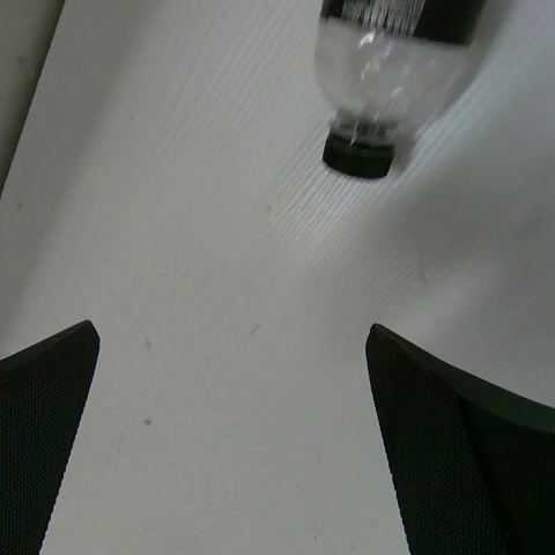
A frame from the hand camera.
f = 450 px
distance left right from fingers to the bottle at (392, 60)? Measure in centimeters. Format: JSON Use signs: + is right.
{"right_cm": 5.7}
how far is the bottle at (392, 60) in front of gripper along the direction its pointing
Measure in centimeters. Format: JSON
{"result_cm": 8.3}
